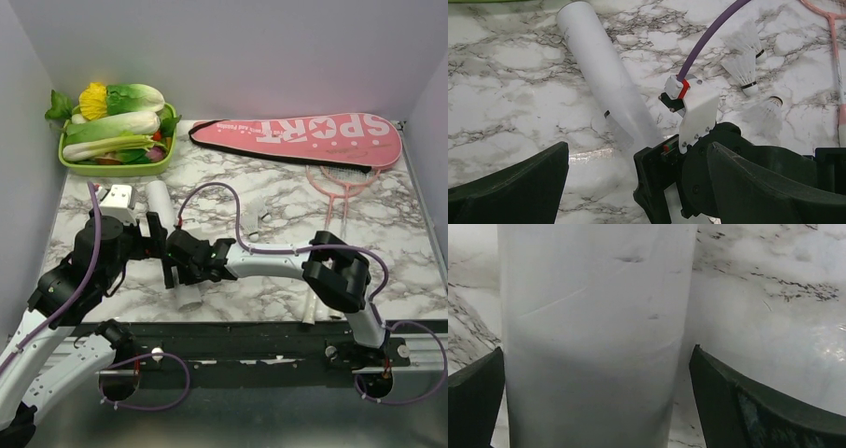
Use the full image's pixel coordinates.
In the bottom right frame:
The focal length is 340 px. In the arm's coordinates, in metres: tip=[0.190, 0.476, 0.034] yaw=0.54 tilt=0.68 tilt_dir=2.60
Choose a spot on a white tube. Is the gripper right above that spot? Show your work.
White tube: pixel (599, 322)
Where the gripper would land: (597, 360)
Error right in the image ≈ 0.014 m
Error up in the image ≈ 0.028 m
Image right, in the arm's axes = (cos(yaw), sin(yaw)) = (cos(0.54), sin(0.54)) = (0.858, 0.514)
Image up, in the arm's axes = (-sin(yaw), cos(yaw)) = (-0.514, 0.858)
Move = error right * image right + error up * image up = 0.014 * (0.858, 0.514) + 0.028 * (-0.514, 0.858) = (-0.002, 0.031) m
Goal = tip + move = (0.190, 0.476) + (-0.002, 0.031) = (0.188, 0.507) m
Distance to move = sqrt((-0.002)^2 + 0.031^2) = 0.031 m
Lined up (within 0.02 m)? 0.031 >= 0.02, so no
